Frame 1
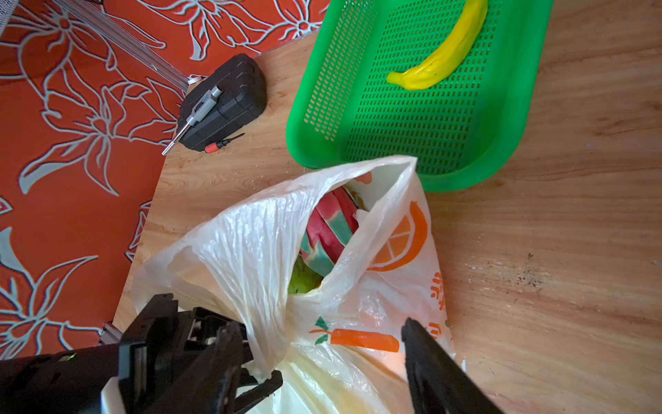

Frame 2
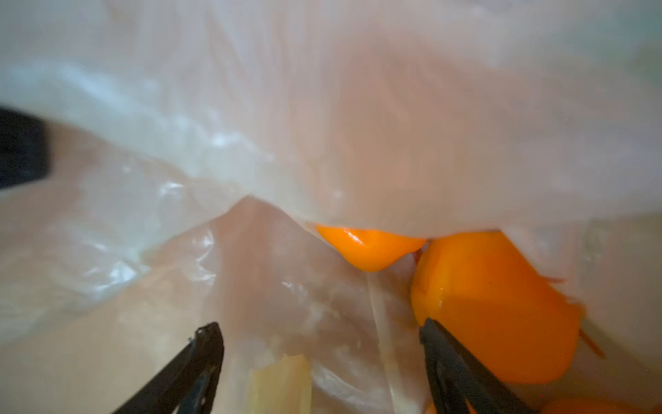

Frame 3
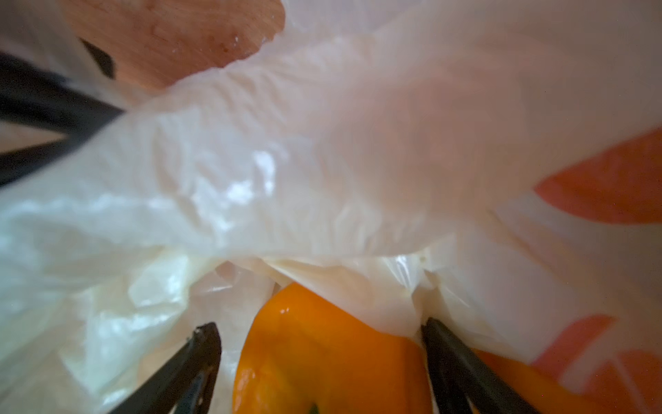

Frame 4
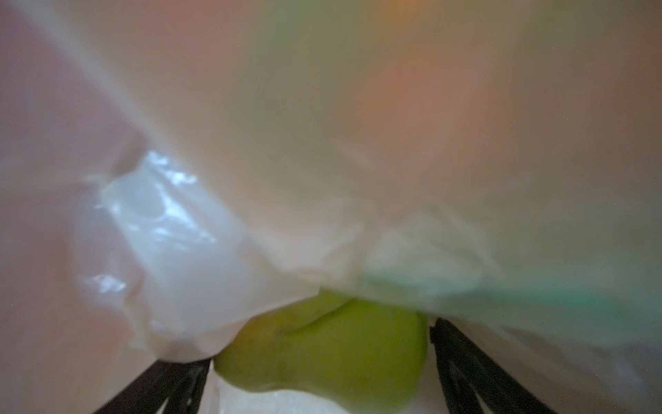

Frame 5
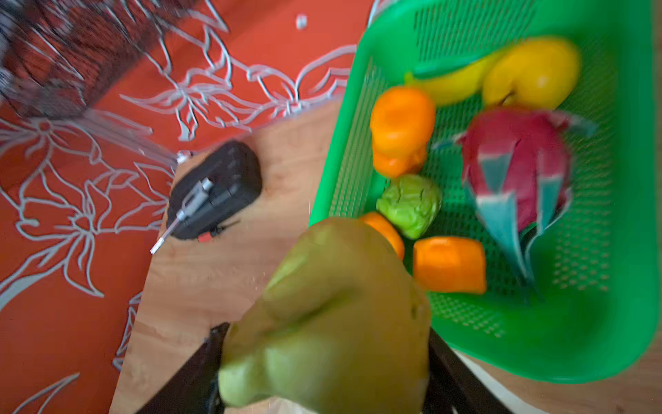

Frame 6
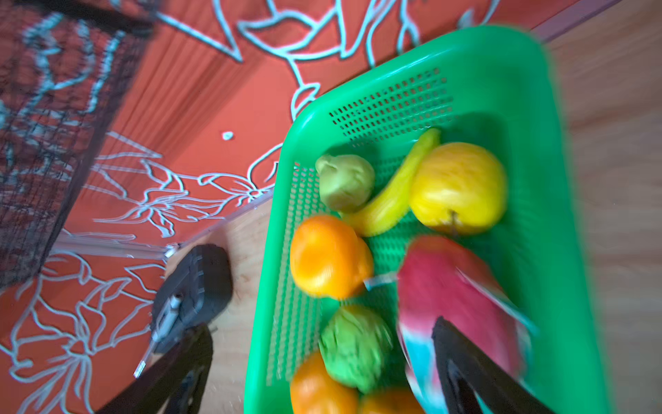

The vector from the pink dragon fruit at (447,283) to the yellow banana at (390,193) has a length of 11.8 centimeters.
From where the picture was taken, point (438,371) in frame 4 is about 9.2 centimeters away.
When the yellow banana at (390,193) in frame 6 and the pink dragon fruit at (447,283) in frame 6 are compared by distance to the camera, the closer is the pink dragon fruit.
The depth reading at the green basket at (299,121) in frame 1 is 33.1 centimeters.
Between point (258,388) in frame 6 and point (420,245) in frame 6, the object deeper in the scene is point (258,388) in frame 6.
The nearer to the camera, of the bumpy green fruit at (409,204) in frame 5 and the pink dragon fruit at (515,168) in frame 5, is the pink dragon fruit.
